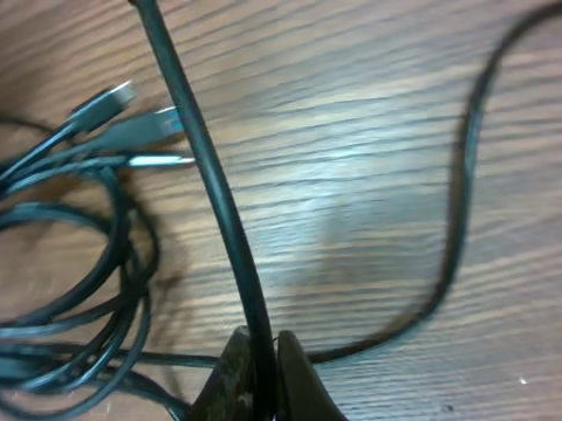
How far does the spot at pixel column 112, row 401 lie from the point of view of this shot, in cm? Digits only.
19.1
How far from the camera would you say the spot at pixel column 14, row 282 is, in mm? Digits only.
203
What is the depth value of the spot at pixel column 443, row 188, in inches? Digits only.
6.7
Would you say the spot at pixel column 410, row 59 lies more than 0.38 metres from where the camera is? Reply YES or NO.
NO
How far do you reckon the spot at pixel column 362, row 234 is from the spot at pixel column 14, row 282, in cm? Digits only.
18.7
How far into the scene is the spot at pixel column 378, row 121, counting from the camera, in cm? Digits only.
17.7
